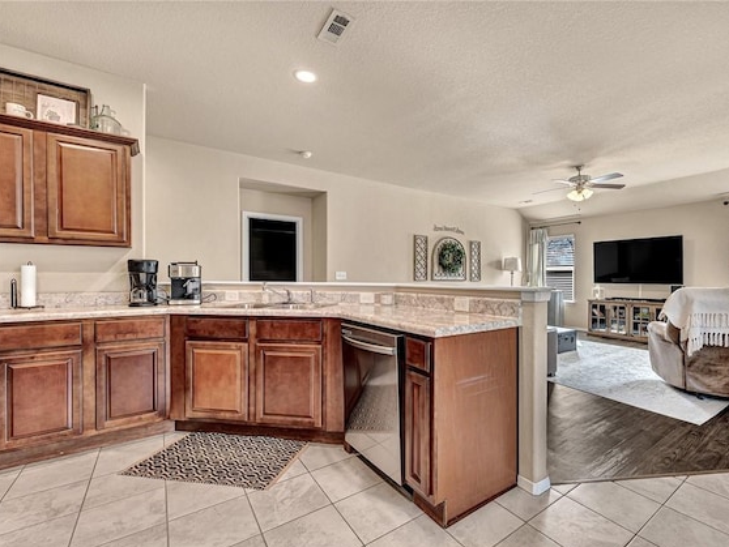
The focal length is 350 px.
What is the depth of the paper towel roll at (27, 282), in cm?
229.3
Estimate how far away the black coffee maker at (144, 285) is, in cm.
260.9
